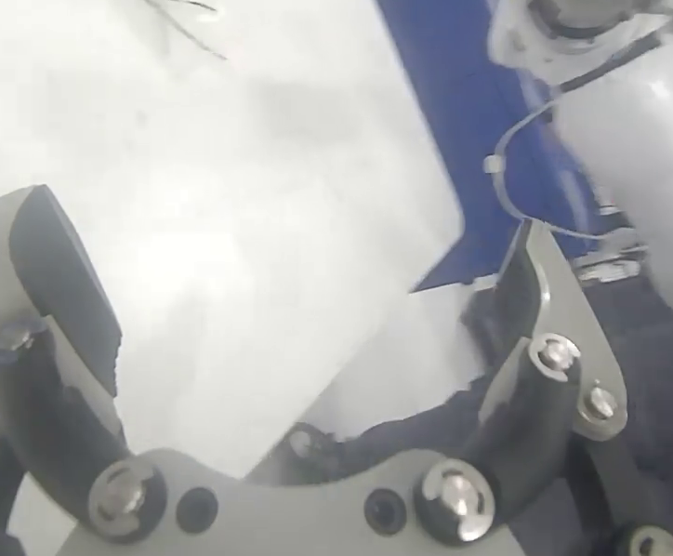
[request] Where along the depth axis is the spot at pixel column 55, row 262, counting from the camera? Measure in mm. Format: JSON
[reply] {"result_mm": 92}
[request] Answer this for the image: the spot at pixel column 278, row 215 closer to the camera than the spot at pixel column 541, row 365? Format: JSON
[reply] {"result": false}
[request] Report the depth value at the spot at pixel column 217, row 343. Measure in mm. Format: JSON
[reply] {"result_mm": 259}
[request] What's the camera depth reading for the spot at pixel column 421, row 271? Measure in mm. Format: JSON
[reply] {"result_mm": 512}
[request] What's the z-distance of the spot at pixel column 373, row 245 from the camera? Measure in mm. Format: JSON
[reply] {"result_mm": 439}
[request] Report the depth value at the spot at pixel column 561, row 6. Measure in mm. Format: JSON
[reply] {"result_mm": 250}
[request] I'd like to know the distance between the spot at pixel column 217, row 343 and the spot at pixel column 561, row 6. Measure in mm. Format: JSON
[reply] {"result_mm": 285}
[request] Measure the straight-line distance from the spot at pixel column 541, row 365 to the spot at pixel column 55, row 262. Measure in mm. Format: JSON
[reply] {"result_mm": 101}
